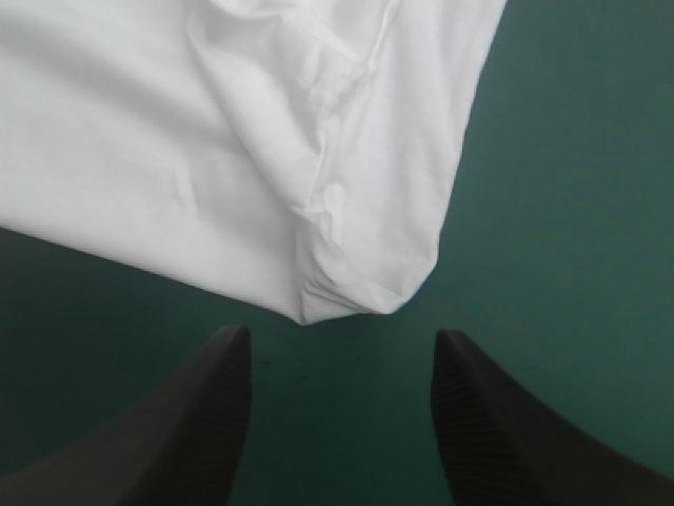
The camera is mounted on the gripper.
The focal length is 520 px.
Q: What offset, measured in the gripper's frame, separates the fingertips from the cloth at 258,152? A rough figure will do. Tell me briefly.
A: Move the gripper 1 inch to the left, 1 inch up and 5 inches forward.
